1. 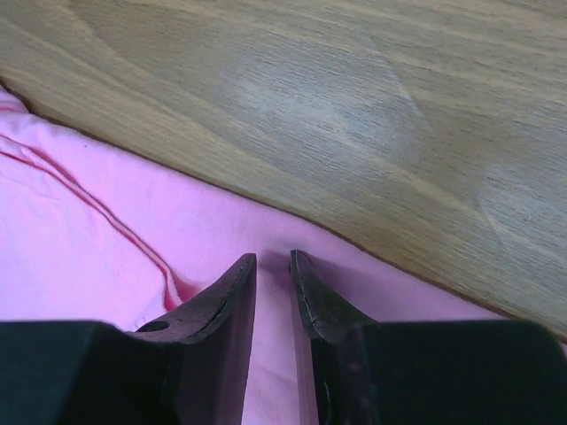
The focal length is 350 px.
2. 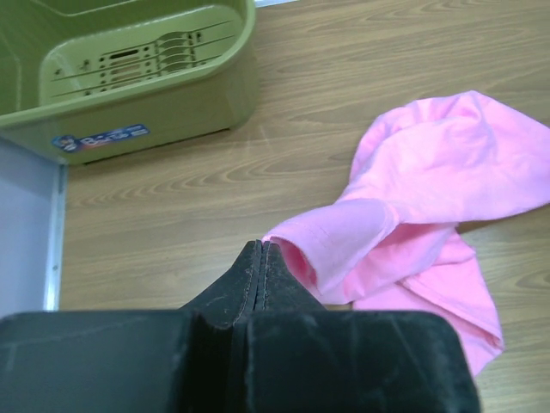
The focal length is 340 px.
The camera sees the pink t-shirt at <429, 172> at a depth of 40.3 cm.
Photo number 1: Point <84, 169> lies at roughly 19.6 cm from the camera.
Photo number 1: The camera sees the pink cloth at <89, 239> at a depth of 20.4 cm.
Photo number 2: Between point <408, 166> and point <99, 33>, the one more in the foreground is point <408, 166>.
